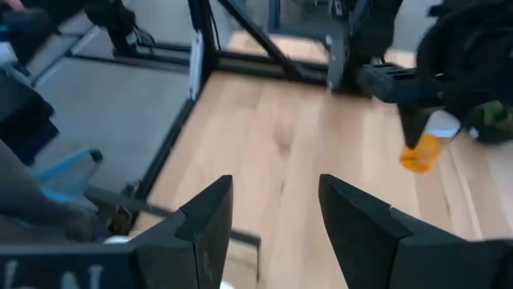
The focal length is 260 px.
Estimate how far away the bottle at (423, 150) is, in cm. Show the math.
Physical size ≈ 7.9 cm
Edge pixels: (408, 169), (453, 116)
Size in pixels = sqrt((453 - 408)^2 + (169 - 116)^2) = 70 px
Depth = focal length * physical size / size in pixels = 260 * 7.9 / 70 = 29.3 cm
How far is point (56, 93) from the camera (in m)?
1.869
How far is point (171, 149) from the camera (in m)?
0.541
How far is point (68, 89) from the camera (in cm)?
189.0
